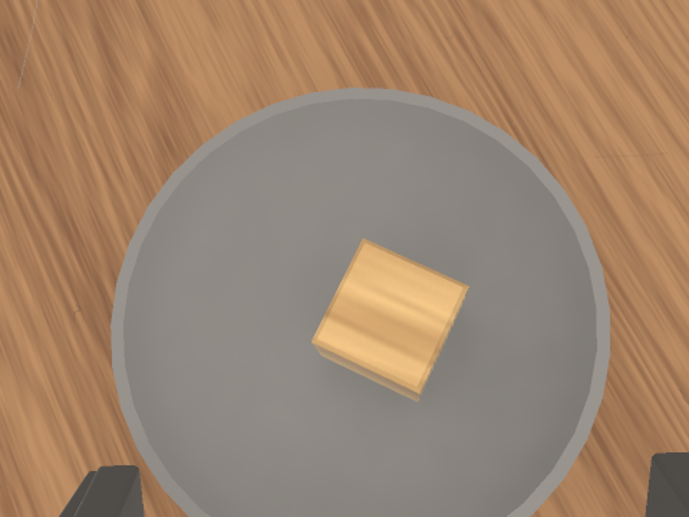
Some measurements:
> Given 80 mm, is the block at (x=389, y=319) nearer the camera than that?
No
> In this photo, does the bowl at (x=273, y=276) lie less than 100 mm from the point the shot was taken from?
No
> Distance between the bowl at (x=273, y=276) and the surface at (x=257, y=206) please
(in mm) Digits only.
19
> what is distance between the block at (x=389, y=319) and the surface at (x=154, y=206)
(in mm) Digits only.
64
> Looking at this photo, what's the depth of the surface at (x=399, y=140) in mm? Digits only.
211
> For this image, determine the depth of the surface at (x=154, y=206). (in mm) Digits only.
199
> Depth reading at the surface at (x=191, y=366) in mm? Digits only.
207
